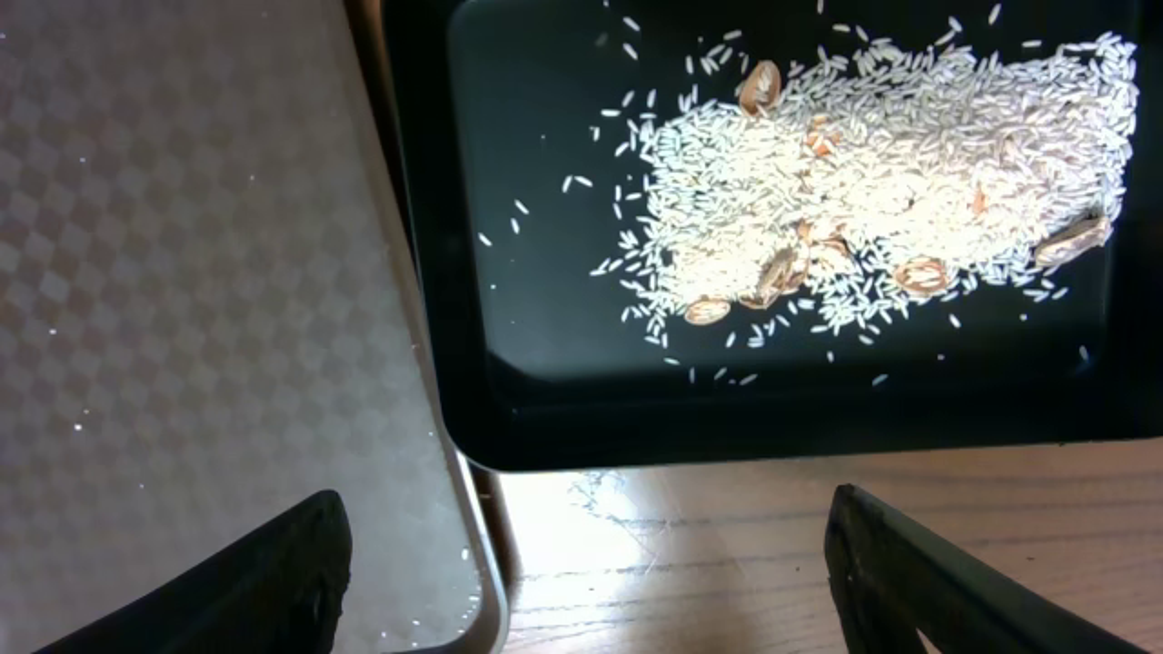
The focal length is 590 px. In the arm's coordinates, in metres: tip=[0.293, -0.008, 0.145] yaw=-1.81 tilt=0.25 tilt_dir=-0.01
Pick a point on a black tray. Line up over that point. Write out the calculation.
Black tray: at (564, 393)
Spot straight below the gripper: (599, 339)
Offset right in the image ≈ -0.015 m
Offset up in the image ≈ -0.024 m
Image right, in the arm's axes = (cos(yaw), sin(yaw)) = (cos(-1.81), sin(-1.81)) = (-0.237, -0.972)
Image up, in the arm's axes = (-sin(yaw), cos(yaw)) = (0.972, -0.237)
Move = offset right × image right + offset up × image up = -0.015 × (-0.237, -0.972) + (-0.024) × (0.972, -0.237) = (-0.020, 0.020) m
Target = tip + move = (0.293, -0.008) + (-0.020, 0.020) = (0.273, 0.012) m
Length of the move = √((-0.020)² + 0.020²) = 0.028 m
Already lined up (within 0.02 m)? 0.028 ≥ 0.02, so no
